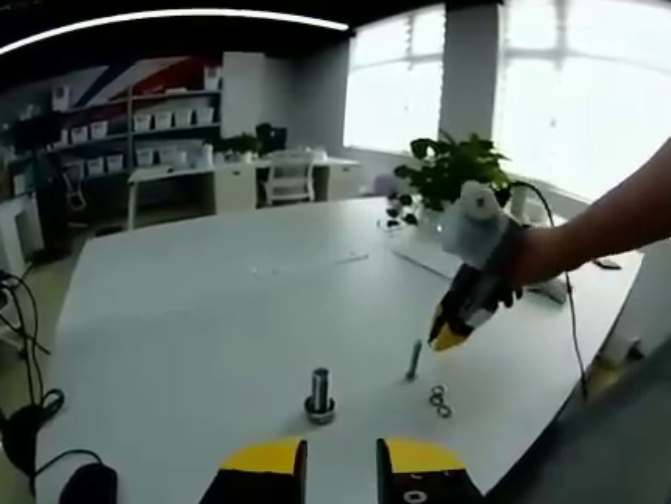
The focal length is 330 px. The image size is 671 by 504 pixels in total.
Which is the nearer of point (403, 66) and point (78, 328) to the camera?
point (78, 328)

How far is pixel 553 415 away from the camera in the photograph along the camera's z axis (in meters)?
0.344

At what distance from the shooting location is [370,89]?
4152 millimetres

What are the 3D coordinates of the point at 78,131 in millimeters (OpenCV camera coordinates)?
(-3724, -1917, 3531)

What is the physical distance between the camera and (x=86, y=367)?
1.239 ft

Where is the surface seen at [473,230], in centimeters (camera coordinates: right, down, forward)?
(12.8, -2.3, 28.8)

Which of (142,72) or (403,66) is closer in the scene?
(403,66)

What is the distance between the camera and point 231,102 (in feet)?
16.286

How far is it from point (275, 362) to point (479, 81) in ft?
10.411

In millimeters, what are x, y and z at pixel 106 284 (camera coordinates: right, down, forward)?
(-532, 60, 633)

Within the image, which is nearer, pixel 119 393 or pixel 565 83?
pixel 119 393

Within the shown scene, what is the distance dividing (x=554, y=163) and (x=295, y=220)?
7.494ft

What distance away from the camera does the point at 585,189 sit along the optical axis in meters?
1.997

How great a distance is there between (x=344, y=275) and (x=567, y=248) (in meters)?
0.508

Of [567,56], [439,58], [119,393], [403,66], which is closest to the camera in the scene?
[119,393]

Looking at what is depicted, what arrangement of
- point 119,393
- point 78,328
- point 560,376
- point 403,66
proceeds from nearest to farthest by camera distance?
point 119,393, point 560,376, point 78,328, point 403,66

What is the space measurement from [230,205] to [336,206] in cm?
270.2

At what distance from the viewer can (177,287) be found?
639mm

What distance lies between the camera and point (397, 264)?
2.684 ft

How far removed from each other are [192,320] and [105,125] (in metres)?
4.953

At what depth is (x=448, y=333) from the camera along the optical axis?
358mm

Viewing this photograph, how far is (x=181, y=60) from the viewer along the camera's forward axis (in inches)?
171.61

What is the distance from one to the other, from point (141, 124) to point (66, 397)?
5.023 meters
